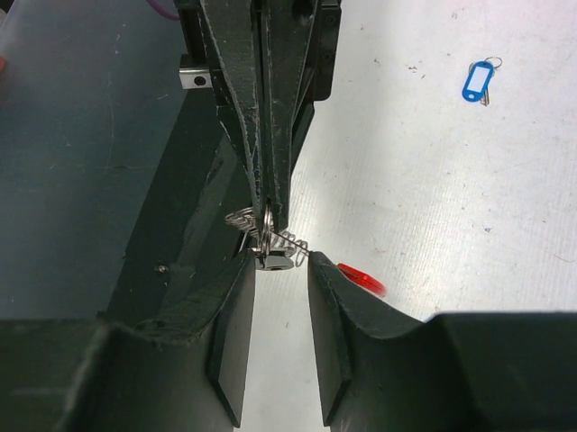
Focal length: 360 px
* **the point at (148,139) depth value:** 46 cm
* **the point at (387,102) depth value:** 40 cm
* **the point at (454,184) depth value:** 37 cm
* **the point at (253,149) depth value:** 13 cm
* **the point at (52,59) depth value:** 53 cm
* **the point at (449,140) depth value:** 38 cm
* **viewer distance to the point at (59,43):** 53 cm
